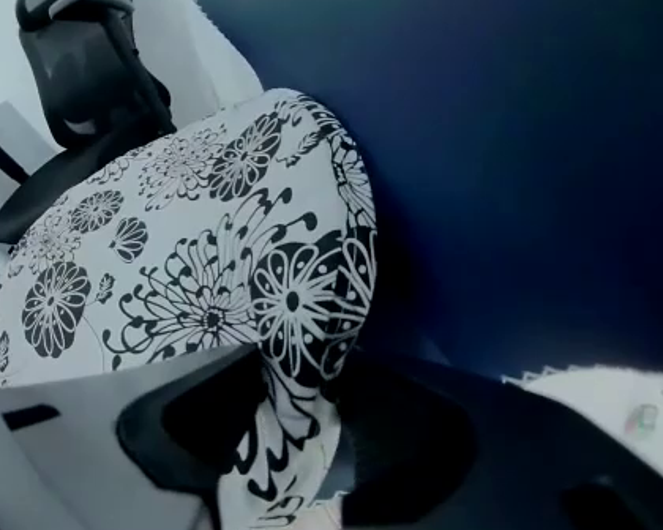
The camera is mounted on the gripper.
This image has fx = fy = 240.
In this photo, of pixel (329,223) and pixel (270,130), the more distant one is pixel (270,130).
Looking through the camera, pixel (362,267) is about 10.6cm away.
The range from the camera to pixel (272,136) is 13.8cm.
